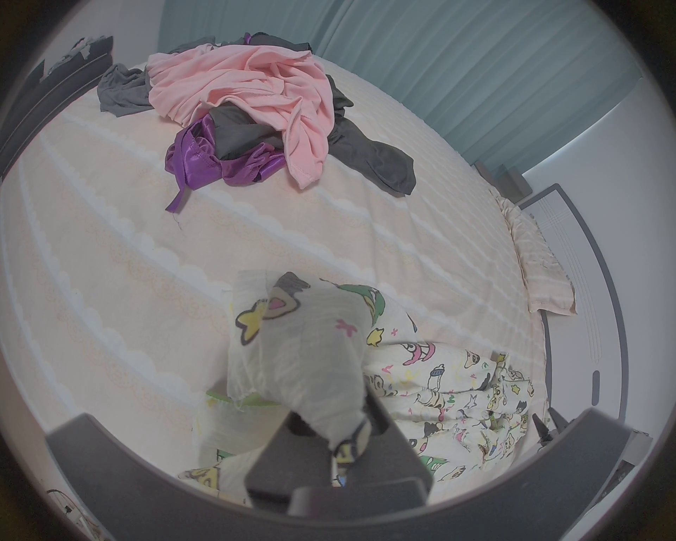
please estimate depth for the spot at pixel (197, 129)
(in m) 0.129
please estimate depth for the spot at pixel (501, 325)
(in m) 0.310
please estimate depth for the spot at pixel (461, 330)
(in m) 0.234
please estimate depth for the spot at pixel (377, 270)
(in m) 0.200
please estimate depth for the spot at pixel (379, 110)
(in m) 0.475
please estimate depth for the spot at pixel (403, 357)
(in m) 0.147
How far off is the spot at pixel (477, 288) from whoever took this picture, in m? 0.302
